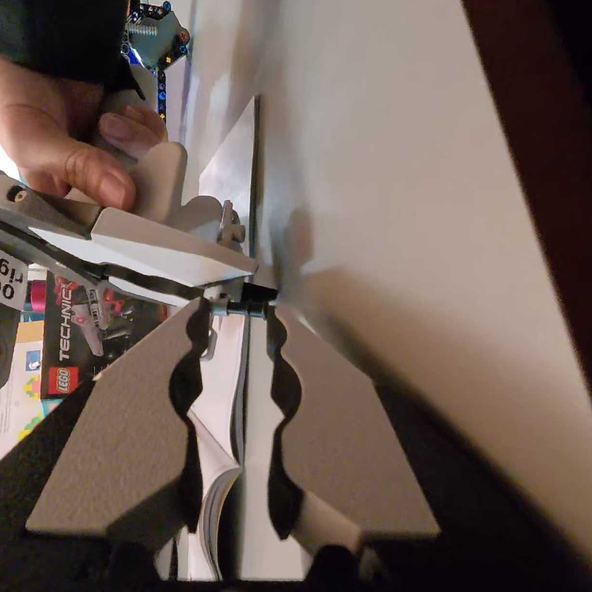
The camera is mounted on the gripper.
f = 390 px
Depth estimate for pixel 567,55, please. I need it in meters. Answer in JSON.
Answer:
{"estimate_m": 0.093}
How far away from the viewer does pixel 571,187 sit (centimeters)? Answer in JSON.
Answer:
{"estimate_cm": 8.3}
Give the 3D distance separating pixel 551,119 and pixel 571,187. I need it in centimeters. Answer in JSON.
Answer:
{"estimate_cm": 1.5}
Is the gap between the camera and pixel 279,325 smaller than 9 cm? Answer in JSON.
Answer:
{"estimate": false}
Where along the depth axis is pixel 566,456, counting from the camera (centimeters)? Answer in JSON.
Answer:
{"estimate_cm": 7.1}
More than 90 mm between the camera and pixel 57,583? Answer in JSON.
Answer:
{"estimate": false}
